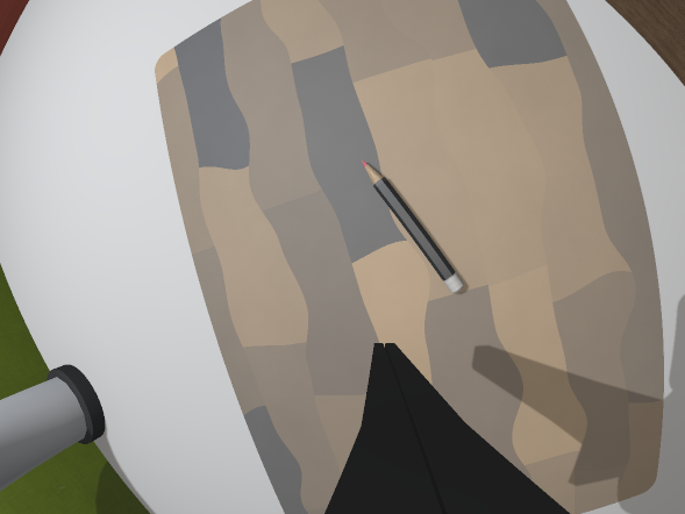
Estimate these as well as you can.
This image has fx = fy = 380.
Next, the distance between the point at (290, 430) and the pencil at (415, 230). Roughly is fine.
6 inches
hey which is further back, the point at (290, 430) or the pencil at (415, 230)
the point at (290, 430)
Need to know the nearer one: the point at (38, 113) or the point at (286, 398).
the point at (286, 398)
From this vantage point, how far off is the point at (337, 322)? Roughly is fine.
9 inches
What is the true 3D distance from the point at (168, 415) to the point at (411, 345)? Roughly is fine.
9 inches
